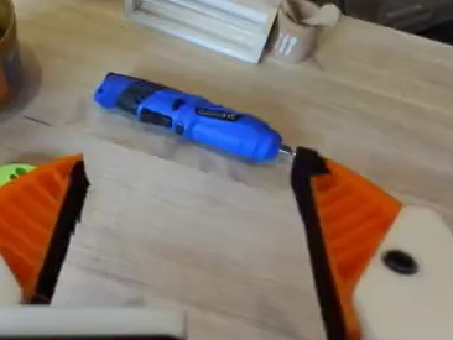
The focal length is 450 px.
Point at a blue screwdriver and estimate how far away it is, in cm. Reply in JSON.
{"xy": [191, 118], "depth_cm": 47.2}
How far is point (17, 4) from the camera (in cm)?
59.0
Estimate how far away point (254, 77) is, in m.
0.565
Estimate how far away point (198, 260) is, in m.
0.439
